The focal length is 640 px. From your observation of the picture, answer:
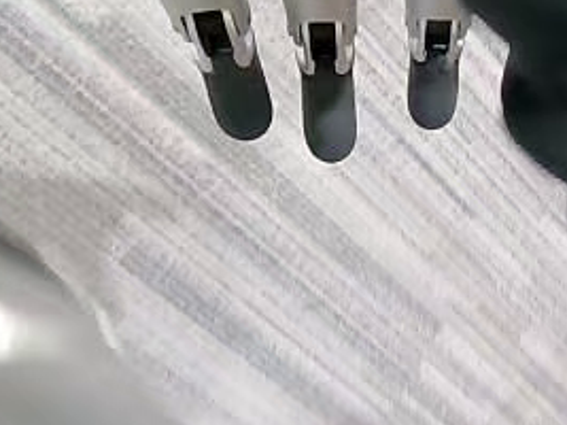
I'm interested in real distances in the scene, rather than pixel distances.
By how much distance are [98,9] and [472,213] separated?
403 millimetres

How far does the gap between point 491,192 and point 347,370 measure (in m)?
0.250

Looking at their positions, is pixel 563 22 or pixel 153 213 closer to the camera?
pixel 563 22

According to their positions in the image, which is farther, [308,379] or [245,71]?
[308,379]

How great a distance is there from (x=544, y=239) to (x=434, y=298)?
16.1 centimetres

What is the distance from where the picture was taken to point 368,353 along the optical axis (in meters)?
0.627

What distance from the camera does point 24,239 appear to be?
530 mm

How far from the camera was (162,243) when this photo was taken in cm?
56.5

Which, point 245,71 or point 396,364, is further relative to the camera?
point 396,364

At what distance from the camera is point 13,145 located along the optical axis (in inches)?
20.90

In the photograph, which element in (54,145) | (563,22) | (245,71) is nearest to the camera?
(563,22)

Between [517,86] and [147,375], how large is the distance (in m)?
0.534

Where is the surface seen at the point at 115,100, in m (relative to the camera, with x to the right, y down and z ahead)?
(-0.133, -0.091, 0.557)

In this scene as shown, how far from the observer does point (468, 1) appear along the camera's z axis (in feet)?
0.201

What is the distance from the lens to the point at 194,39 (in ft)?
0.482

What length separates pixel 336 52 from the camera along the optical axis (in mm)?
161

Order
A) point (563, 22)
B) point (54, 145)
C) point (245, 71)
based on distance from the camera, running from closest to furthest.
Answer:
point (563, 22)
point (245, 71)
point (54, 145)

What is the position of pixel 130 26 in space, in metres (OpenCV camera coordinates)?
(-0.122, -0.153, 0.562)

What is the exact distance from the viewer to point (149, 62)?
56.6 cm

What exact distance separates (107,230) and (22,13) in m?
0.176

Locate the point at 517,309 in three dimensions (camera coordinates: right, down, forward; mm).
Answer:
(262, 108, 686)

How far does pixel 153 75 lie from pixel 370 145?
21.0cm

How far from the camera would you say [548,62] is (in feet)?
0.178
